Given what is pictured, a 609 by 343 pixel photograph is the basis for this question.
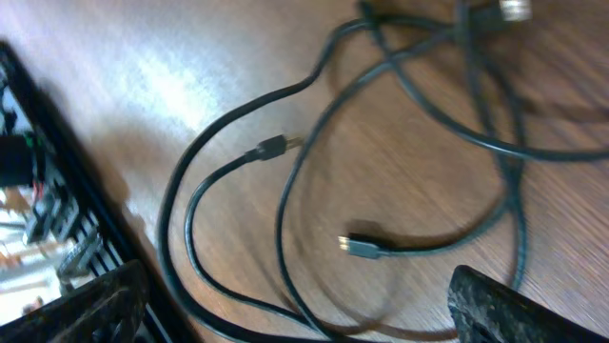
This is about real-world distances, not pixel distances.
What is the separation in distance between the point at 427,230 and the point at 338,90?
106 millimetres

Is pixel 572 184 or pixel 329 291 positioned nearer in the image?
pixel 572 184

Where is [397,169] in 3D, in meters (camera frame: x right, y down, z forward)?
(0.060, -0.001, 0.195)

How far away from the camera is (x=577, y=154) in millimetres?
154

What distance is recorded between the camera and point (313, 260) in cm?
23.0

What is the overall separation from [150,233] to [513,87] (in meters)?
0.33

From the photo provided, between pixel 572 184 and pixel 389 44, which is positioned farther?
pixel 389 44

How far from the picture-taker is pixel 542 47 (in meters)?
0.16

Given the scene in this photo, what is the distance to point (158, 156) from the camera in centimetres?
29.9

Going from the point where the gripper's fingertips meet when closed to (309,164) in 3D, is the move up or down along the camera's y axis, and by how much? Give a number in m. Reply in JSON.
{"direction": "up", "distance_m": 0.039}

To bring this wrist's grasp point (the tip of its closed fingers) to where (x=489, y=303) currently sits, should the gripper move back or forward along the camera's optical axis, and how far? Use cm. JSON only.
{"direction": "back", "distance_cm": 1.8}

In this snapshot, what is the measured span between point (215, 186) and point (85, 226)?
181 mm

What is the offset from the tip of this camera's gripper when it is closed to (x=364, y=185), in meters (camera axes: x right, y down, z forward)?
(0.042, -0.025, 0.112)

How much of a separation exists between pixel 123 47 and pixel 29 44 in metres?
0.20

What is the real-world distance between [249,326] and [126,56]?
0.28 m

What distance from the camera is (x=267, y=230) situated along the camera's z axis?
0.25 m

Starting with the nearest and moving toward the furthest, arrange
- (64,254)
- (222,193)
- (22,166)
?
(222,193), (22,166), (64,254)

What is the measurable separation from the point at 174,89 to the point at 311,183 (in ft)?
0.52

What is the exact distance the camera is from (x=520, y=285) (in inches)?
6.68

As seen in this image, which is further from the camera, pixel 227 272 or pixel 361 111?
pixel 227 272

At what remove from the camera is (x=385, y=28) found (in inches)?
7.50

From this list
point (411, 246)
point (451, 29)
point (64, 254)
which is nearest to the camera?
point (451, 29)

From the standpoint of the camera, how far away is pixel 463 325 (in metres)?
0.09

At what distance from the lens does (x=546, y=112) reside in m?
0.16

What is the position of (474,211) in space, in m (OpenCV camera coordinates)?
(0.100, 0.024, 0.177)

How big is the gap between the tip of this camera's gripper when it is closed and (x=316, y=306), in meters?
0.15

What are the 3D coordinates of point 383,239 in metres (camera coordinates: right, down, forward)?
(0.054, 0.046, 0.204)
